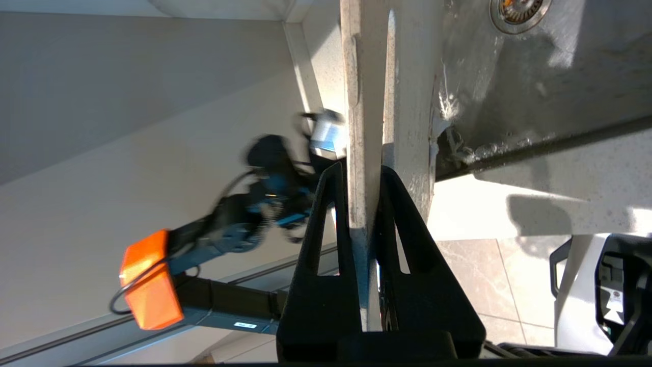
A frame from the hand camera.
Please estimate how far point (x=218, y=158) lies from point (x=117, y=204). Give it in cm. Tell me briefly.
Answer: distance from point (x=218, y=158) to point (x=117, y=204) is roughly 22.3 centimeters
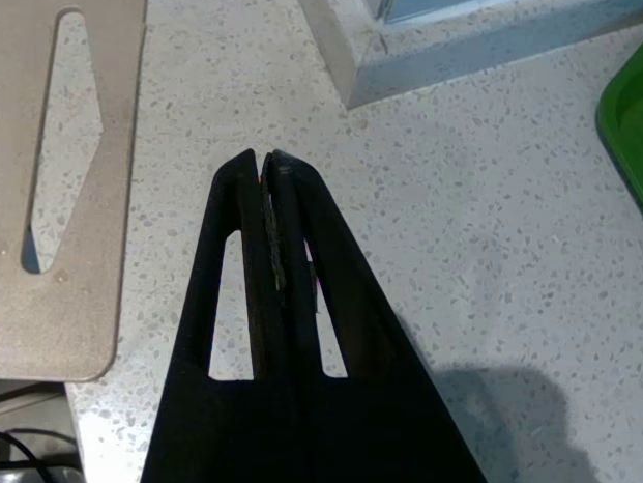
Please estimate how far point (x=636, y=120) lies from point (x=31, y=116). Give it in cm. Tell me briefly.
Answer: distance from point (x=636, y=120) to point (x=31, y=116) is roughly 33.9 centimeters
